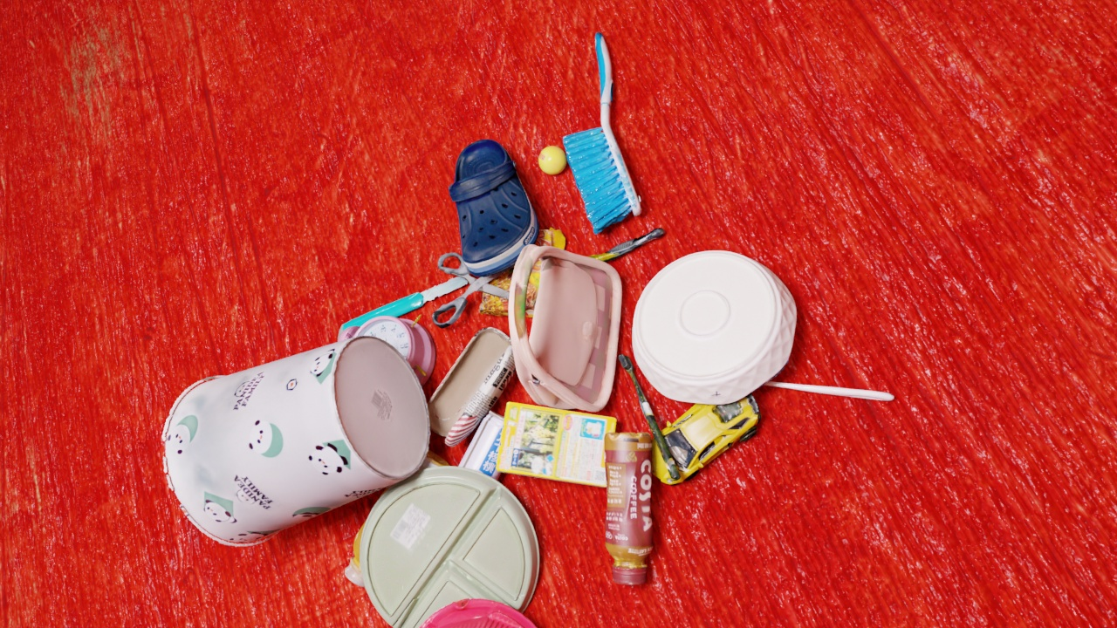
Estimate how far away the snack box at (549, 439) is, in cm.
99.7
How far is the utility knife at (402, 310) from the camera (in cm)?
116.7
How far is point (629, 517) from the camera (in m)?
0.92
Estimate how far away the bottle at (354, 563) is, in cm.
104.7
